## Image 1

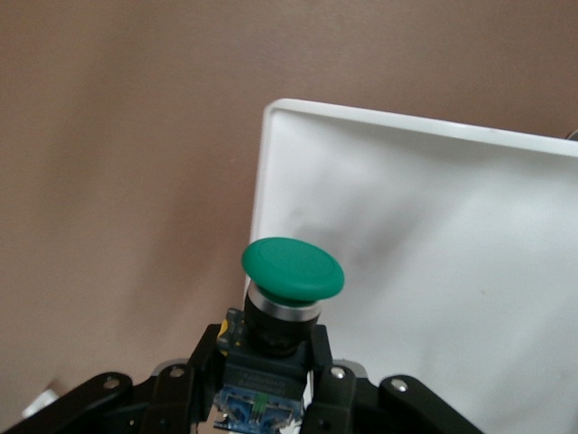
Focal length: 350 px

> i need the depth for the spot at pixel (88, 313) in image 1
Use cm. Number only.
31.9
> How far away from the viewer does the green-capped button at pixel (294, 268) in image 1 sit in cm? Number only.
12.8
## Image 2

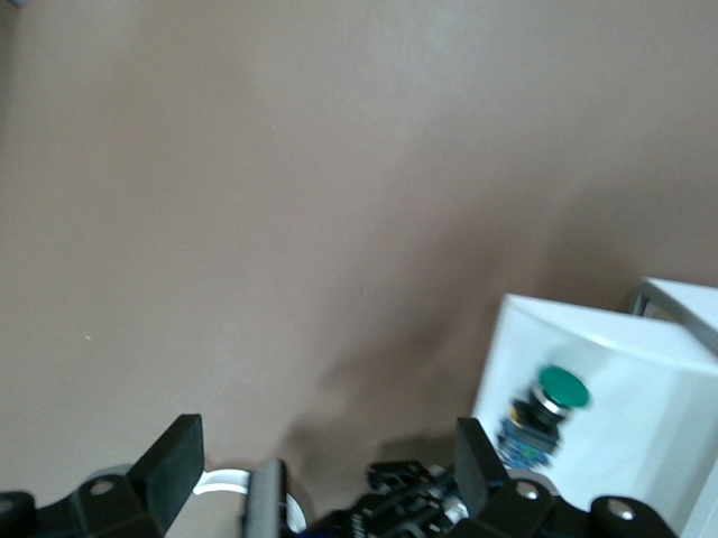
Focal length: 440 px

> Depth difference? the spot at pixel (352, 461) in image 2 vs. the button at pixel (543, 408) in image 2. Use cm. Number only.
16.7
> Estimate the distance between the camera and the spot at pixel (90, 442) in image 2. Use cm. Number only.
53.9
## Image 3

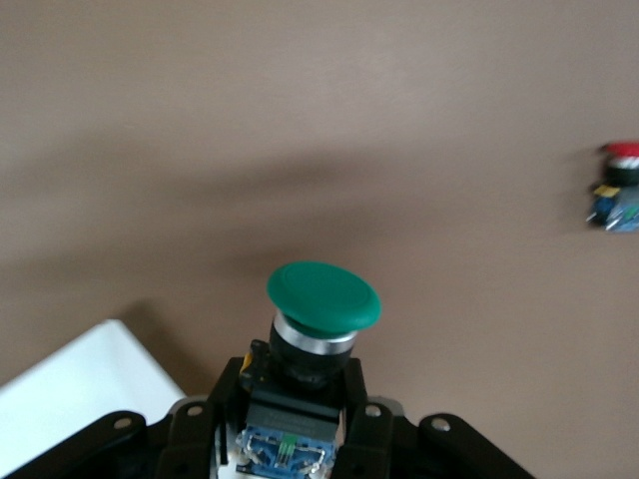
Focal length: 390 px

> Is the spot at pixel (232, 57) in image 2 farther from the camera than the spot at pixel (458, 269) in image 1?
Yes.
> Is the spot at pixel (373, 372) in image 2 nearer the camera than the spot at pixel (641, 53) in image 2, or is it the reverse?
spot at pixel (641, 53) in image 2
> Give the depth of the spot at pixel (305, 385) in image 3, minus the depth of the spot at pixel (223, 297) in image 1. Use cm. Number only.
-16.8
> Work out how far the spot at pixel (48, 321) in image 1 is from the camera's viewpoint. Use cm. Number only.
32.6
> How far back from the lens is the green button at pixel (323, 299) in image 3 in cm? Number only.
12.7
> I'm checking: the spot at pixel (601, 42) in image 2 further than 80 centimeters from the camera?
No.
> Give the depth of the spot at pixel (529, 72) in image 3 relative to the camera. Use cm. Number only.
33.5
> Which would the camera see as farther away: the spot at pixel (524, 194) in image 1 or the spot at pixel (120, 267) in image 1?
spot at pixel (120, 267) in image 1
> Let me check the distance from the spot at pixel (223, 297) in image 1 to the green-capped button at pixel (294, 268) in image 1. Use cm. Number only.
18.8
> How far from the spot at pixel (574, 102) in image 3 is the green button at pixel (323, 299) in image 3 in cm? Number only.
34.2
